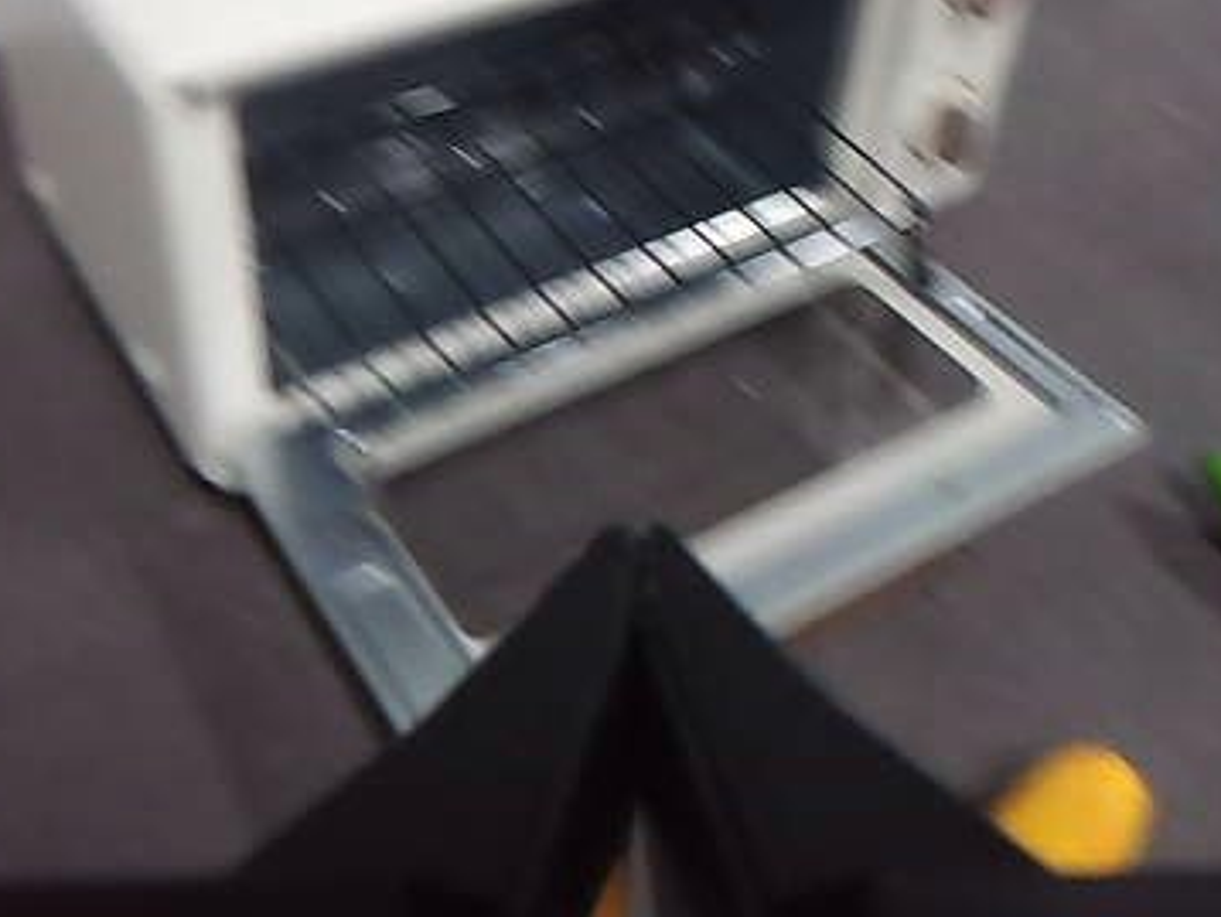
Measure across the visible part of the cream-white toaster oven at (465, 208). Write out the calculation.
Physical size ≈ 37.9 cm
Edges: (85, 275), (998, 115)
Size in pixels = √((998 - 85)² + (275 - 115)²) = 927 px
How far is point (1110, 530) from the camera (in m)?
0.592
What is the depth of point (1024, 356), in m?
0.595
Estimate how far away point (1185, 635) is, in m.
0.556
